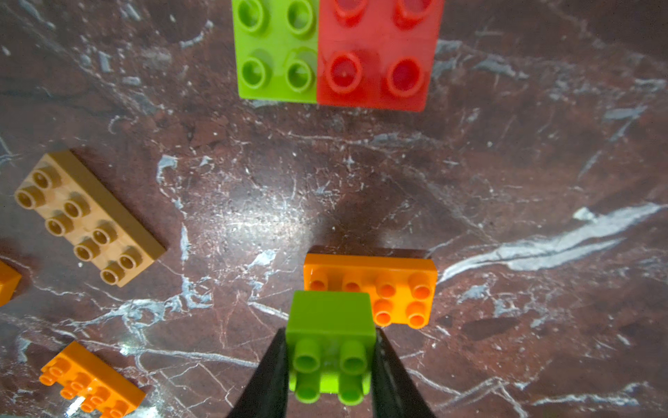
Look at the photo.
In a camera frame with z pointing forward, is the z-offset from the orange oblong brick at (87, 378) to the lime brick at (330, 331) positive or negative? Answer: negative
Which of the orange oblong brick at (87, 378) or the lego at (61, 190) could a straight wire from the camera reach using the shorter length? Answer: the lego
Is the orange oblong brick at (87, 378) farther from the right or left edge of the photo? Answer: right
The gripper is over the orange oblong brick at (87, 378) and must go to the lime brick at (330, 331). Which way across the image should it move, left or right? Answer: right
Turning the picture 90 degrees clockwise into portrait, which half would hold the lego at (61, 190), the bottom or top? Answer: top
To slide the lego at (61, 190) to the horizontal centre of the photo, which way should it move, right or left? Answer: right
